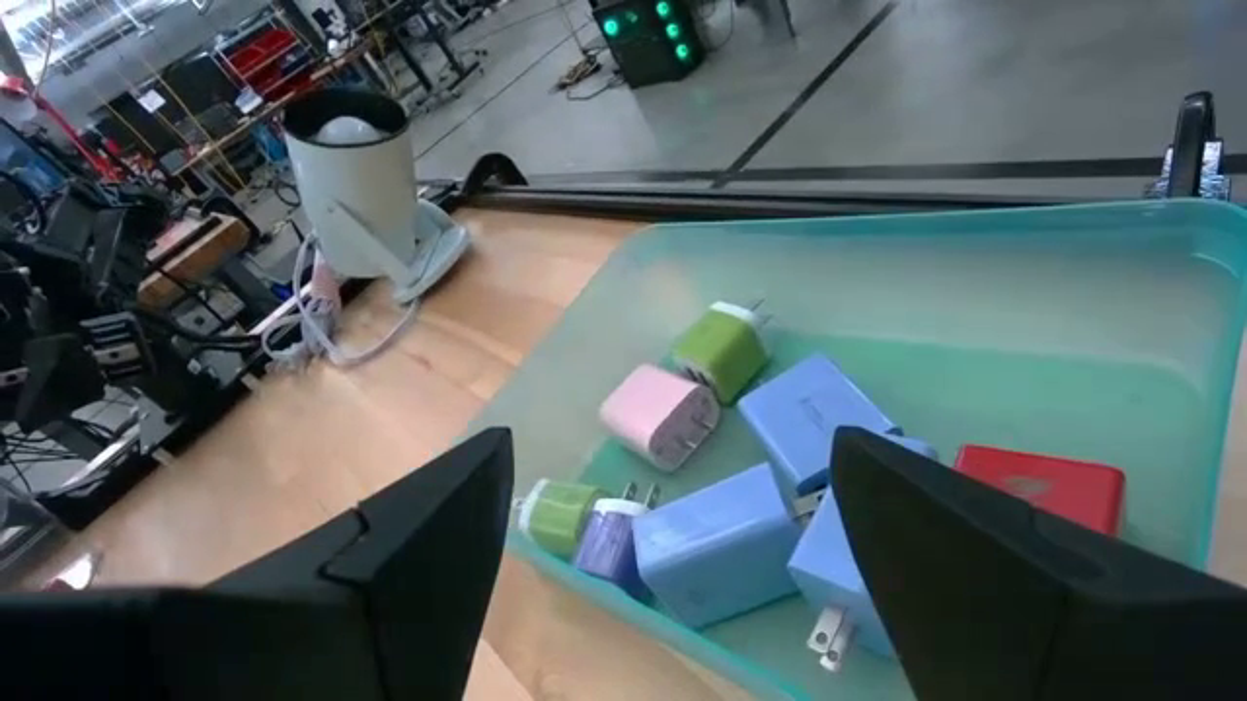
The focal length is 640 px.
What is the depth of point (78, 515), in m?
0.616
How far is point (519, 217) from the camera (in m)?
0.652
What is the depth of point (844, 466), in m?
0.102
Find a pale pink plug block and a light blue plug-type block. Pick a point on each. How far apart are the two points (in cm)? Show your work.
Pale pink plug block: at (659, 409), depth ≈ 28.7 cm
Light blue plug-type block: at (716, 538), depth ≈ 21.0 cm
Difference in the image plane ≈ 3.8 cm
Depth difference = 28.7 - 21.0 = 7.7 cm
Straight-line distance = √(difference in the image plane² + depth difference²) = √(3.8² + 7.7²) = 8.6 cm
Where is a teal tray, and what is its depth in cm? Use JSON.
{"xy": [1033, 328], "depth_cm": 25.8}
